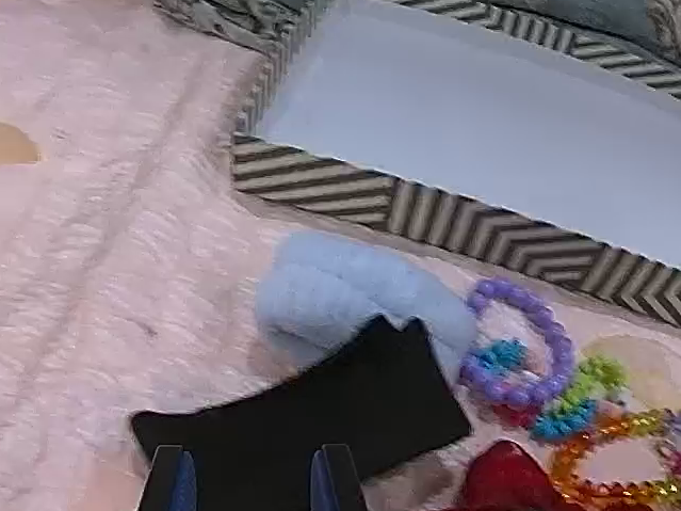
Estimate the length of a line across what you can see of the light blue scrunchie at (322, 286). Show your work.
Actual span ≈ 8.4 cm
Opposite edges: (261, 283), (475, 337)
Apparent span = √((475 − 261)² + (337 − 283)²) = 221 px
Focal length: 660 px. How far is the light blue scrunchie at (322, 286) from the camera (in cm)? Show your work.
Distance = focal length × actual span / apparent span = 660 × 8.4 / 221 = 25.1 cm
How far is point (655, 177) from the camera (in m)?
0.362
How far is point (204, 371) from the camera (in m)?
0.248
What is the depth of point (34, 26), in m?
0.421
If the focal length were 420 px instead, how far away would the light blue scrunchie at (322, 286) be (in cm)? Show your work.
Distance = focal length × actual span / apparent span = 420 × 8.4 / 221 = 16.0 cm
